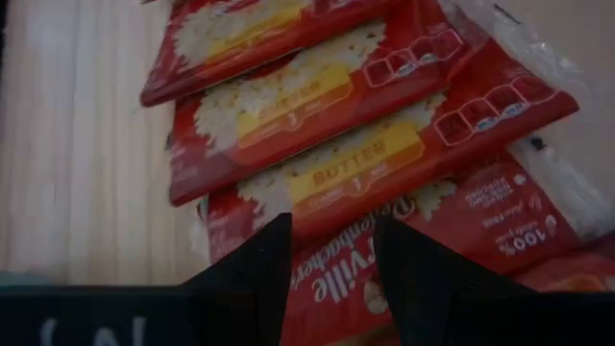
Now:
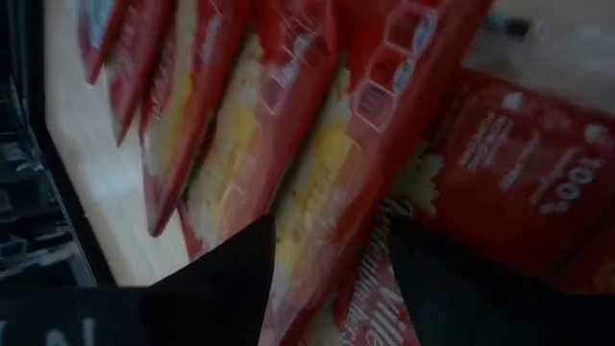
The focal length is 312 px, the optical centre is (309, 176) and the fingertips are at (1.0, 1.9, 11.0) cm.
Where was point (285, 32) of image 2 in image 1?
[416, 43]
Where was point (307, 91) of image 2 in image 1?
[409, 89]
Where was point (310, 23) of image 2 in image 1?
[441, 51]
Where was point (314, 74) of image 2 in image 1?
[422, 83]
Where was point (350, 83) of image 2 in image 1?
[441, 105]
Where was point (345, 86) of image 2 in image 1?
[436, 105]
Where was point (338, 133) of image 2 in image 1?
[410, 129]
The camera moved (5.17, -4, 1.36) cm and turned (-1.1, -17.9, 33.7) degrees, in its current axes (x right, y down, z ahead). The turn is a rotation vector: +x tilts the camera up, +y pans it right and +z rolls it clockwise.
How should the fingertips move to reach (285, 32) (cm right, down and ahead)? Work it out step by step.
In image 1: (416, 43)
Lens distortion: small
Without the rotation = (416, 43) rotated by (1.1, 17.9, -33.7) degrees = (422, -53)
Shift in x = 422 - 285 = 137 px
Pixels from centre = 422 - 309 = 113 px
Depth = (focal length · move right - pixels from centre · move ahead) / shift = (312 · 5.17 - 113 · 1.36) / 137 = (1613.04 - 153.68) / 137 = 1459.36 / 137 = 10.7 cm
Right of the camera = (x - centre x) · depth / focal length = (285 - 309) · 10.7 / 312 = -0.8 cm
Down from the camera = (y - centre y) · depth / focal length = (32 - 176) · 10.7 / 312 = -4.9 cm
From the fingertips = (right, down, depth) - fingertips = (-0.8, -4.9, 10.7) - (1.0, 1.9, 11.0) = (-1.8, -6.8, -0.3) cm
If I closed now, would that point be between the fingertips? no
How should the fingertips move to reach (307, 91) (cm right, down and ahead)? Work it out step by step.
In image 1: (409, 89)
Lens distortion: small
Without the rotation = (409, 89) rotated by (1.1, 17.9, -33.7) degrees = (445, -6)
Shift in x = 445 - 307 = 138 px
Pixels from centre = 445 - 309 = 136 px
Depth = (focal length · move right - pixels from centre · move ahead) / shift = (312 · 5.17 - 136 · 1.36) / 138 = (1613.04 - 184.96) / 138 = 1428.08 / 138 = 10.3 cm
Right of the camera = (x - centre x) · depth / focal length = (307 - 309) · 10.3 / 312 = -0.1 cm
Down from the camera = (y - centre y) · depth / focal length = (91 - 176) · 10.3 / 312 = -2.8 cm
From the fingertips = (right, down, depth) - fingertips = (-0.1, -2.8, 10.3) - (1.0, 1.9, 11.0) = (-1.1, -4.7, -0.7) cm
If I closed now, would that point be between the fingertips? no
